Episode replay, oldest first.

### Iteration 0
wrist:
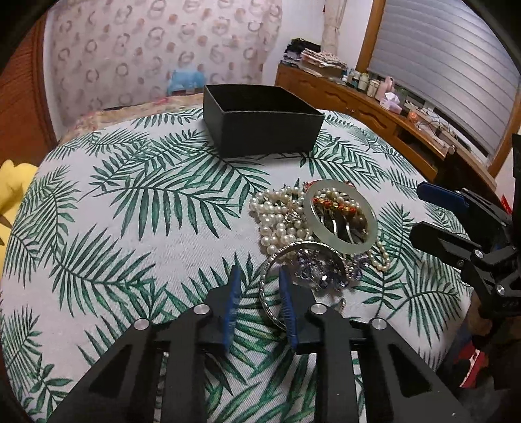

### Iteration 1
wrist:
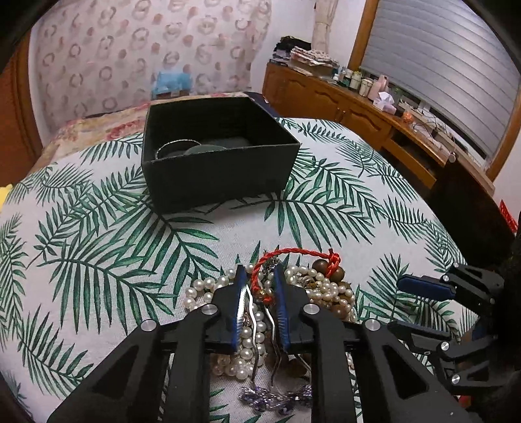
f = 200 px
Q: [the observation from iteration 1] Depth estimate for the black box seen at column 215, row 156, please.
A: 0.136 m.
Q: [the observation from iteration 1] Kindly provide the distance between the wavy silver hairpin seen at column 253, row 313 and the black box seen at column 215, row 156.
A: Approximately 0.108 m.
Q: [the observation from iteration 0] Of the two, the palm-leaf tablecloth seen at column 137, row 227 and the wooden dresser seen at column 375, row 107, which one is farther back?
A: The wooden dresser is the farther one.
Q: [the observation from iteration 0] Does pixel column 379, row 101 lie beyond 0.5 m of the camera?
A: Yes.
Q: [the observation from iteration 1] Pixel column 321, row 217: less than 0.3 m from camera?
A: Yes.
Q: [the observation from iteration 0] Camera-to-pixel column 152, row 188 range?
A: The camera is 0.173 m from pixel column 152, row 188.
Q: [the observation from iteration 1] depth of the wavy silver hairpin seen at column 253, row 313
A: It's roughly 0.114 m from the lens.
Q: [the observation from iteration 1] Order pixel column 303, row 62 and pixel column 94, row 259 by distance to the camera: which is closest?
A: Pixel column 94, row 259 is closer to the camera.
